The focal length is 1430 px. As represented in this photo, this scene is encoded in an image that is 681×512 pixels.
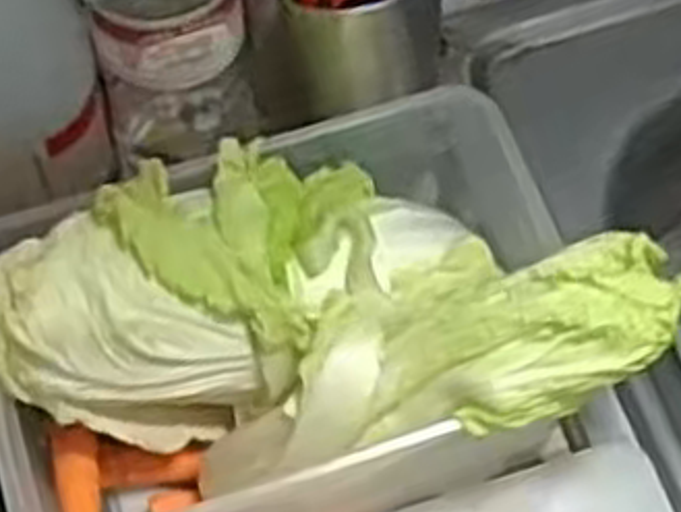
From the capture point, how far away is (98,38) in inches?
22.44

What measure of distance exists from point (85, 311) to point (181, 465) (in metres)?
0.110

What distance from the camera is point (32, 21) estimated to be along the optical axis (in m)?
0.558

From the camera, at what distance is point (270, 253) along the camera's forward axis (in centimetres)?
55.1

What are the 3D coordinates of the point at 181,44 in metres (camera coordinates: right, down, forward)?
(-0.062, -0.082, 0.558)

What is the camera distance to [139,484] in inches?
23.95

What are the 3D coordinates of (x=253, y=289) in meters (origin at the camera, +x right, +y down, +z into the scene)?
(-0.033, 0.013, 0.547)

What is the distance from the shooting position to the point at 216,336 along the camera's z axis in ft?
1.808

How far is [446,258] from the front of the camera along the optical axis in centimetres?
58.9

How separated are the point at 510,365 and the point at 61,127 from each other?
0.695 feet

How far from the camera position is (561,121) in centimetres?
71.6

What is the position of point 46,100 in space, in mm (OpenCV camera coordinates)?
(-119, -63, 580)

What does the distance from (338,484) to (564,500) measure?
0.315 ft

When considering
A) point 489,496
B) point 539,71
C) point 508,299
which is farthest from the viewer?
point 539,71

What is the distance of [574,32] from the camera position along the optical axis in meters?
0.725

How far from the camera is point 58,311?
0.535m

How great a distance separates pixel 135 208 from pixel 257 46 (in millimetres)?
97

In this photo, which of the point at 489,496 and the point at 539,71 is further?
the point at 539,71

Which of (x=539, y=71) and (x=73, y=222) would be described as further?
(x=539, y=71)

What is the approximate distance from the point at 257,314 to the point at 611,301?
0.436ft

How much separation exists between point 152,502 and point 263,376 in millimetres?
91

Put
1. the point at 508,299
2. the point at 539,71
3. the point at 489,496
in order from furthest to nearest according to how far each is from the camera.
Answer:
the point at 539,71
the point at 489,496
the point at 508,299
